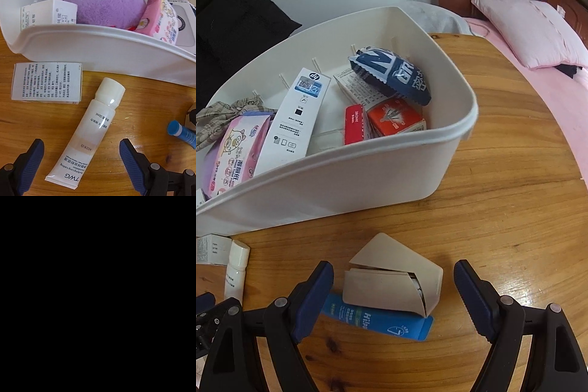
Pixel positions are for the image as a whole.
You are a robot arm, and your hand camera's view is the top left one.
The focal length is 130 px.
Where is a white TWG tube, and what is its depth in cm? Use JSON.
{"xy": [89, 132], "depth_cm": 12.8}
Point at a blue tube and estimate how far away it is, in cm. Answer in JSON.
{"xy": [185, 135], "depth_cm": 13.6}
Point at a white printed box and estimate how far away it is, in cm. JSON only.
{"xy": [47, 83], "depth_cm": 12.7}
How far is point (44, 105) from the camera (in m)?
0.137
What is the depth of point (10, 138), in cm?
13.0
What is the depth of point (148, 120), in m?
0.149
